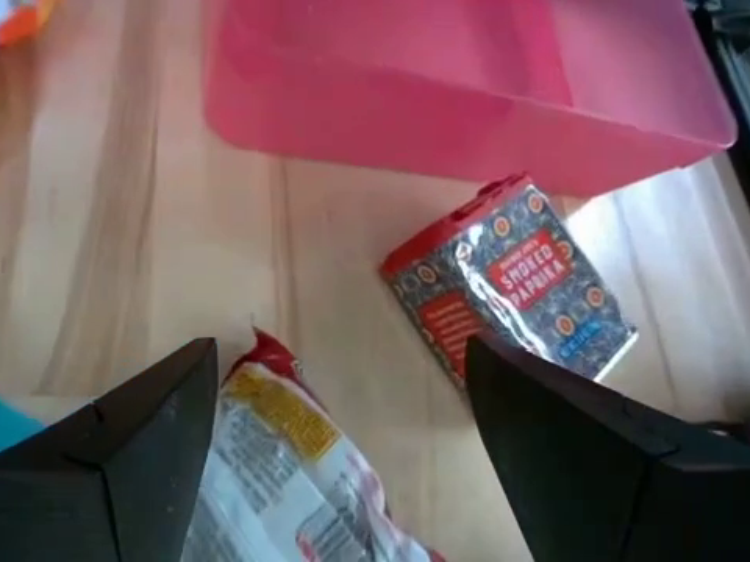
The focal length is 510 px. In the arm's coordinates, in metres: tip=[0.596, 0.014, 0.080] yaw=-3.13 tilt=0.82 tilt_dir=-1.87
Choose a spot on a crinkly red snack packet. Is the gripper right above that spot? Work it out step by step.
Crinkly red snack packet: pixel (292, 508)
Going straight down, the gripper lands at: (290, 403)
Gap right in the picture ≈ 0.000 m
Gap up in the picture ≈ -0.029 m
Picture right, in the arm's axes = (cos(yaw), sin(yaw)) = (cos(-3.13), sin(-3.13)) = (-1.000, -0.012)
Picture up, in the arm's axes = (-sin(yaw), cos(yaw)) = (0.012, -1.000)
Move = gap right × picture right + gap up × picture up = 0.000 × (-1.000, -0.012) + (-0.029) × (0.012, -1.000) = (0.000, 0.029) m
Goal = tip + move = (0.596, 0.014) + (0.000, 0.029) = (0.596, 0.043) m
Length of the move = √(0.000² + 0.029²) = 0.029 m
Lined up (within 0.02 m)? 0.029 ≥ 0.02, so no
